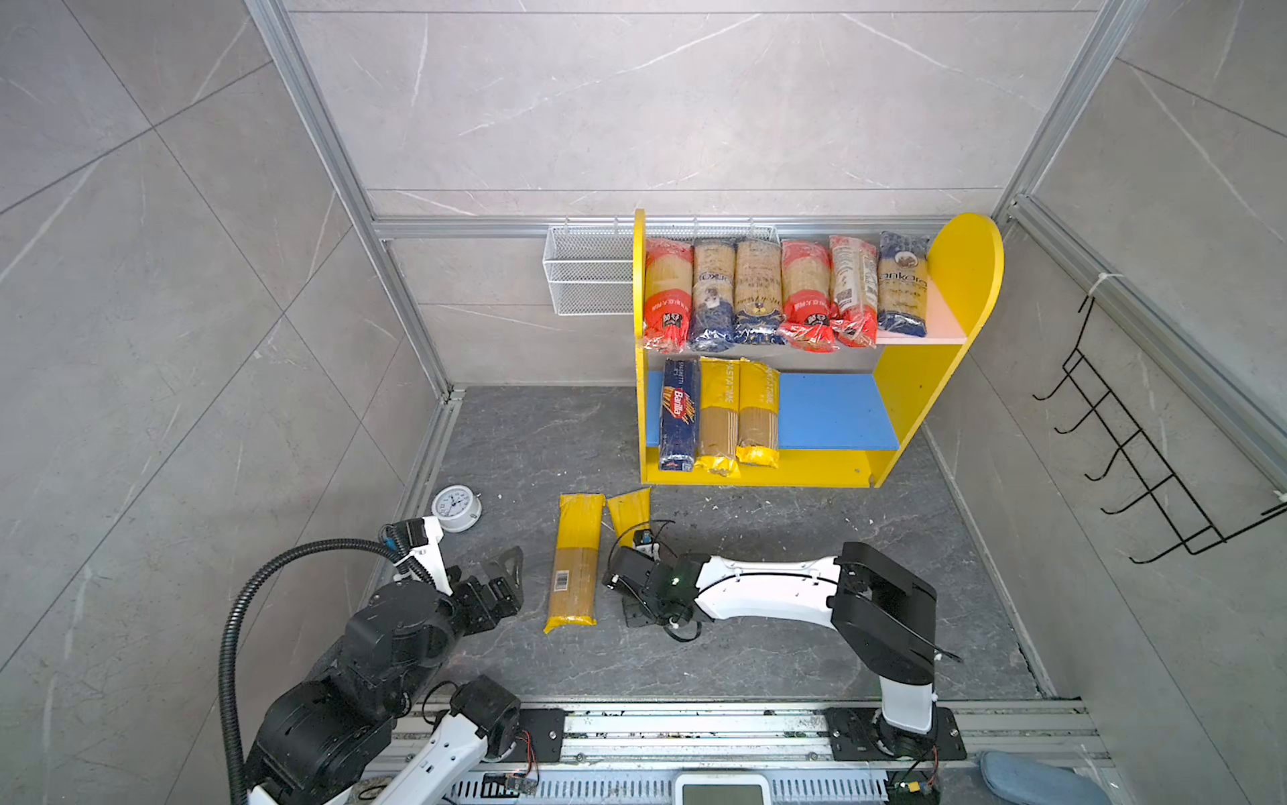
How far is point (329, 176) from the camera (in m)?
0.840
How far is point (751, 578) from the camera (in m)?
0.561
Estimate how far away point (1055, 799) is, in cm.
68.2
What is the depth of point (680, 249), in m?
0.833
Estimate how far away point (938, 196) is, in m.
0.912
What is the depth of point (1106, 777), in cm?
73.0
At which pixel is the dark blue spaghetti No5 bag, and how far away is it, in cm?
(680, 396), 95.9 cm
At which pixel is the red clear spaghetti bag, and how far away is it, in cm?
(668, 267), 79.4 cm
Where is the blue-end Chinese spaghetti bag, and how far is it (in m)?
(759, 320), 0.705 m
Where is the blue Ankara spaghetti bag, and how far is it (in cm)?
(903, 257), 82.0 cm
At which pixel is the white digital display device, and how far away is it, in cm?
(689, 789), 67.5 cm
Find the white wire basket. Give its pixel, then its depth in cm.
(595, 257), 93.9 cm
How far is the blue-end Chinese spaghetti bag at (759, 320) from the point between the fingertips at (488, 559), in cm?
49.6
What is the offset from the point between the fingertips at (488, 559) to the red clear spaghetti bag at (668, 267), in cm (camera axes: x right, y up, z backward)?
23.7, 43.0, -16.4
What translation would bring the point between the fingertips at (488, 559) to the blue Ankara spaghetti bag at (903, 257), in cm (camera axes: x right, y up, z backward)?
63.3, 45.5, -19.1
